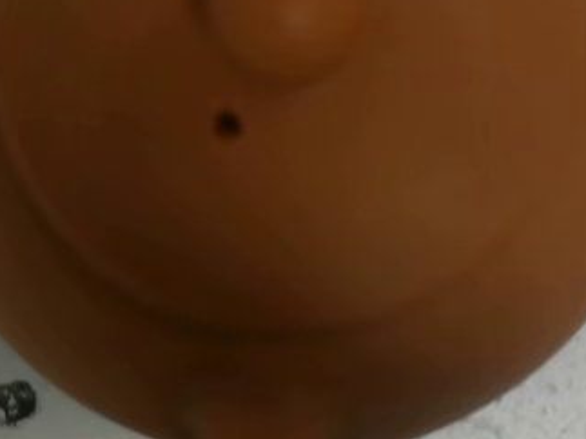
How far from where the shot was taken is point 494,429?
0.171 metres

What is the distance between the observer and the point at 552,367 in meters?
0.171

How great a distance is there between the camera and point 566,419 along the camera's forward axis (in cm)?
17.1

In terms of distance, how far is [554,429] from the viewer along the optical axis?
0.561 feet
